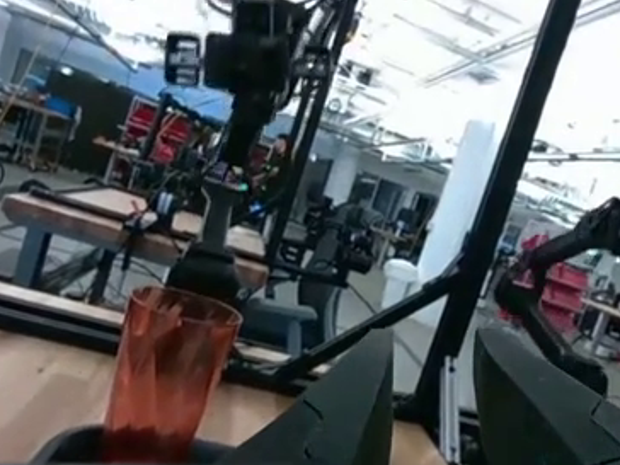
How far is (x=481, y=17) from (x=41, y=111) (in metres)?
4.081

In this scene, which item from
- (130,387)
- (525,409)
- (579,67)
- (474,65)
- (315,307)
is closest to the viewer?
(525,409)

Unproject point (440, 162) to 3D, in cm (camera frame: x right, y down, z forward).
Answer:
(138.7, -73.8, 575.3)

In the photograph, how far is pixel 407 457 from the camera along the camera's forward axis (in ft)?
2.210

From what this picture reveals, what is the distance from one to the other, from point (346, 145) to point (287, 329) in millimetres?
3987

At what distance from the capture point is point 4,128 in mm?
5509

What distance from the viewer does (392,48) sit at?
541.4 centimetres

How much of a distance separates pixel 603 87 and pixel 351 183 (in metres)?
2.617

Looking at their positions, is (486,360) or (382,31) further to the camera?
(382,31)

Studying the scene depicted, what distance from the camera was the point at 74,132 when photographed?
5562 millimetres

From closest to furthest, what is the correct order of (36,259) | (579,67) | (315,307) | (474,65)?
(36,259) → (315,307) → (579,67) → (474,65)

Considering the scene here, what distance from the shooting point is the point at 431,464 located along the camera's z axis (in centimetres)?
66.8

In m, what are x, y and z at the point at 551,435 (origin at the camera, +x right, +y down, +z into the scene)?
(0.029, 0.025, 0.062)

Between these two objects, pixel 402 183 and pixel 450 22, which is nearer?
pixel 450 22

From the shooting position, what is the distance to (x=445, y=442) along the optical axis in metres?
0.717

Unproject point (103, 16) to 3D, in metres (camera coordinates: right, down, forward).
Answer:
(-1.935, -2.052, 5.667)

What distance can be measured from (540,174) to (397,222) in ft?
5.360

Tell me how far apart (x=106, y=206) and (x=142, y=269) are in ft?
1.073

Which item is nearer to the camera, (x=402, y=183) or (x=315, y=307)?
(x=315, y=307)

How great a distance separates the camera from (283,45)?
61.2 cm

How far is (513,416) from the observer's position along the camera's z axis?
0.248 feet

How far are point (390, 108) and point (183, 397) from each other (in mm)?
5530

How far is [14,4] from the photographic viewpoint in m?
5.663
